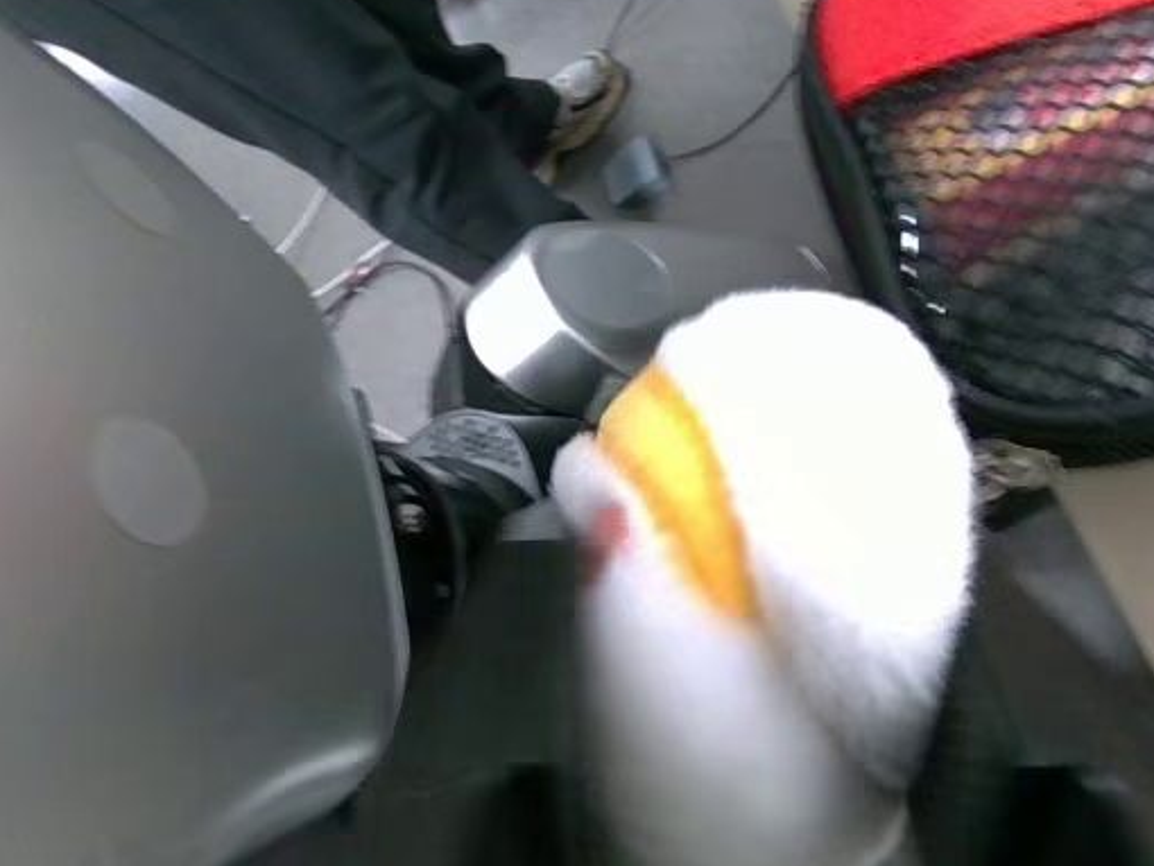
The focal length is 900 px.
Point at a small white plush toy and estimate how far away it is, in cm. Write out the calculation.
Position in the image: (770, 494)
Endpoints: (585, 638), (965, 602)
Apparent span = sqrt((965 - 585)^2 + (638 - 602)^2) = 382 px
Actual span ≈ 2.9 cm
Depth = focal length * actual span / apparent span = 900 * 2.9 / 382 = 6.8 cm
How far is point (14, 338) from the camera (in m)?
0.091
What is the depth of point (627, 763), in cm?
6.8
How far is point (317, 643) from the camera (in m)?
0.098
